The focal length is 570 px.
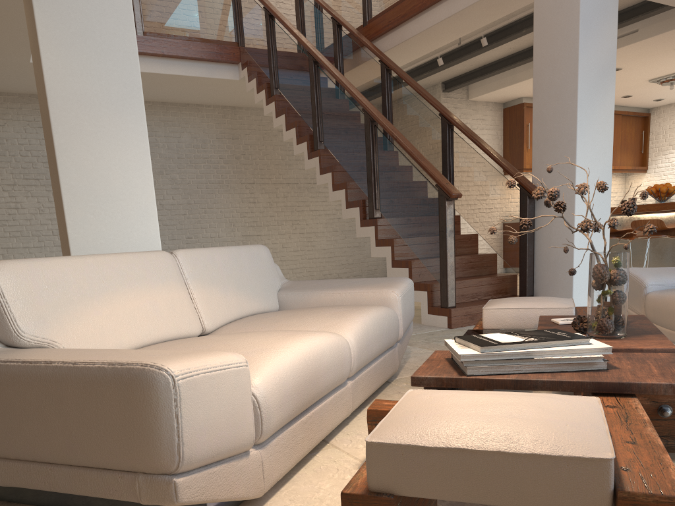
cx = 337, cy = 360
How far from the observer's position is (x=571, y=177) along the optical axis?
4.58m

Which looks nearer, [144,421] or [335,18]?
[144,421]

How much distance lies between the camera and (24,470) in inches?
55.1

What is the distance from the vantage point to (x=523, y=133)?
9302 millimetres

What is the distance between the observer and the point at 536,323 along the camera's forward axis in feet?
8.57

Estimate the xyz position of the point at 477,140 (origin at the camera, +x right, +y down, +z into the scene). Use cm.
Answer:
(129, -202, 528)

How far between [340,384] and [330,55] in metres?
6.39

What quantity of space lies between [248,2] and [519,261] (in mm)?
4834

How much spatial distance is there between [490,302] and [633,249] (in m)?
4.48

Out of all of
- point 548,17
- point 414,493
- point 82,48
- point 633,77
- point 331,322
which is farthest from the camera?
point 633,77

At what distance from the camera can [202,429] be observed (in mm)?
1318

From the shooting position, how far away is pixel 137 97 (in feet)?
9.48

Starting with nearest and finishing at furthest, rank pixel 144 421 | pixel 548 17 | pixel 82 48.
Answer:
pixel 144 421 < pixel 82 48 < pixel 548 17

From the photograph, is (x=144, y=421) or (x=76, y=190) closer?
(x=144, y=421)

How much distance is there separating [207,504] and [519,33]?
6.80 m

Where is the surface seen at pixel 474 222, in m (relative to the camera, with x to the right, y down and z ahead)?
(1.31, -1.32, 5.51)

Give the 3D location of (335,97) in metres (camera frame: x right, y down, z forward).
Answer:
(-0.02, -2.58, 5.65)

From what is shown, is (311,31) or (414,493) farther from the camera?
(311,31)

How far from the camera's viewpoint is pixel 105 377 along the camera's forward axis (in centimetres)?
125

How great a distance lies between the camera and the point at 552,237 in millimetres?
4825

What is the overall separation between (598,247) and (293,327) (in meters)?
3.47

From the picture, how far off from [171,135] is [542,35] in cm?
572

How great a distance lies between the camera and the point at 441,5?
19.1 ft
